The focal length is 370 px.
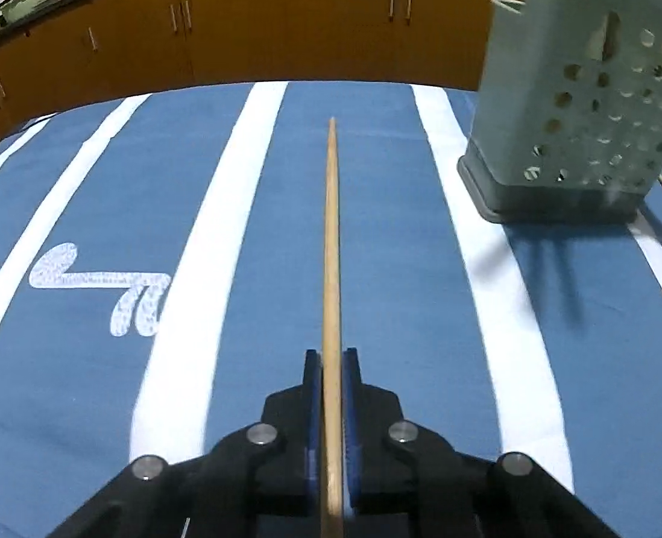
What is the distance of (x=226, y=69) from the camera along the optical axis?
1206 mm

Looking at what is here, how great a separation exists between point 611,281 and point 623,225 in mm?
61

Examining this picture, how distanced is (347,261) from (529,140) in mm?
101

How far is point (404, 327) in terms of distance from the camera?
142 mm

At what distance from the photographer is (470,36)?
1062 mm

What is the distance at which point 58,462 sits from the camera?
0.326 feet

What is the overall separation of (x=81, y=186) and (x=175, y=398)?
0.573 feet

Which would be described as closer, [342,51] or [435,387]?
[435,387]

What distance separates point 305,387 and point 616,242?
0.655ft

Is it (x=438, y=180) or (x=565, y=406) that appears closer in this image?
(x=565, y=406)

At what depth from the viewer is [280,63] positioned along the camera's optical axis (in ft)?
3.915

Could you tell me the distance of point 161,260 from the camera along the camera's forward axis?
0.164 metres

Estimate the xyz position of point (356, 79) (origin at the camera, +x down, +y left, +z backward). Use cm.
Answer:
(-69.8, -9.4, -124.1)

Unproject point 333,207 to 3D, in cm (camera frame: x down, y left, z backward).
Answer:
(-2.9, -0.1, -17.7)

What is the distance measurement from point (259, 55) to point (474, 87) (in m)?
0.813

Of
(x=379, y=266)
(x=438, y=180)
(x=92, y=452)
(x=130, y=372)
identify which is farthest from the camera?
(x=438, y=180)

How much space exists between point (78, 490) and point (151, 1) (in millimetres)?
1456

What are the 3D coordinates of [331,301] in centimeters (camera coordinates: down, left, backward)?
(1.3, 0.0, -14.2)

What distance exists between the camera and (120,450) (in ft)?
0.350

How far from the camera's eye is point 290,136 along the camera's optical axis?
0.757 ft

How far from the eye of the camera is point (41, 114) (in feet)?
3.849

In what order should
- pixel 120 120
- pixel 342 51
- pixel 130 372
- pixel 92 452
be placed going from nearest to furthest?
pixel 92 452, pixel 130 372, pixel 120 120, pixel 342 51

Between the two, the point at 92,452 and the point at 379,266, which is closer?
the point at 92,452
